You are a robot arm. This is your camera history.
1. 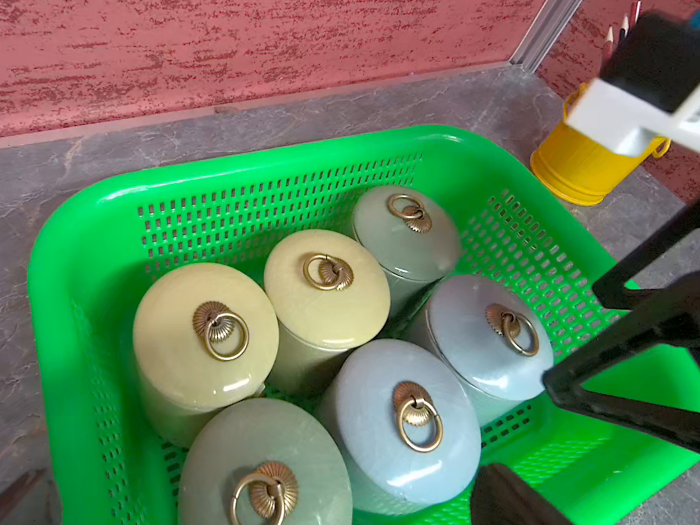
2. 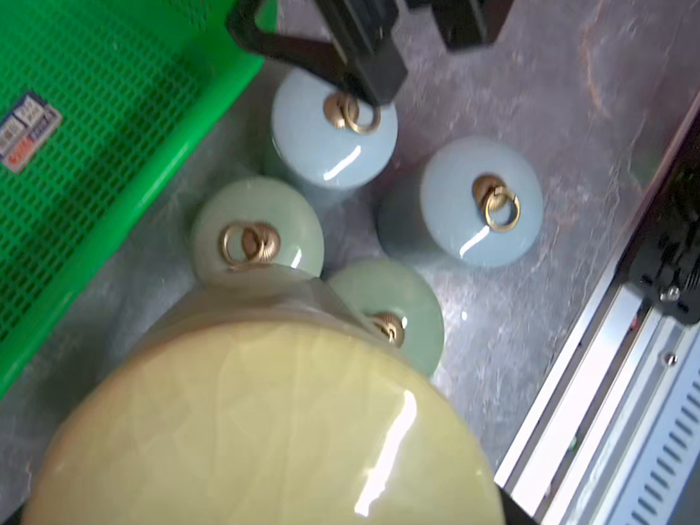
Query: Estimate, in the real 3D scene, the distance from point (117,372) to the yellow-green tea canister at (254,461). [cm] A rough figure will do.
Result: about 2 centimetres
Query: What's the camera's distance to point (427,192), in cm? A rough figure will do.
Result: about 28 centimetres
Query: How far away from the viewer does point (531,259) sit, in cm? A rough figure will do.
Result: about 39 centimetres
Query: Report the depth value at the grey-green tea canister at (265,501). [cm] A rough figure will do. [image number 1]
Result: about 19 centimetres
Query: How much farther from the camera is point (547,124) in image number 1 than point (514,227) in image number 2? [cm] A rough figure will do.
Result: 38 centimetres
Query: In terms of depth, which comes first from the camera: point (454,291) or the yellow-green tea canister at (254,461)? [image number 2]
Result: the yellow-green tea canister at (254,461)
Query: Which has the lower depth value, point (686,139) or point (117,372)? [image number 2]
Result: point (117,372)
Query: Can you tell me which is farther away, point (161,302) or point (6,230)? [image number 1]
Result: point (6,230)
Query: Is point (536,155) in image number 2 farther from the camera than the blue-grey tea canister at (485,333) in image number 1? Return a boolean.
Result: true
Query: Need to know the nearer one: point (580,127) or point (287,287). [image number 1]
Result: point (580,127)
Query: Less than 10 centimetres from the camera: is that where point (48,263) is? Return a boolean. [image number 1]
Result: false
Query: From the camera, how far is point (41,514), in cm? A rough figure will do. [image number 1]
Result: about 8 centimetres
